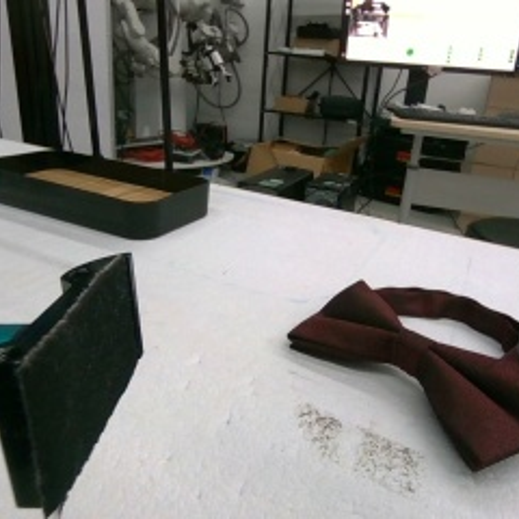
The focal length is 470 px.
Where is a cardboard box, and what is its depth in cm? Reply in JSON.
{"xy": [321, 158], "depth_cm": 257.0}
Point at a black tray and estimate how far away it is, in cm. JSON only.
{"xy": [132, 219], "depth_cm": 34.8}
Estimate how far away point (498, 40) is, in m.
1.55
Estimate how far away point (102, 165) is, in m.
0.47
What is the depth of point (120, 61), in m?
2.67
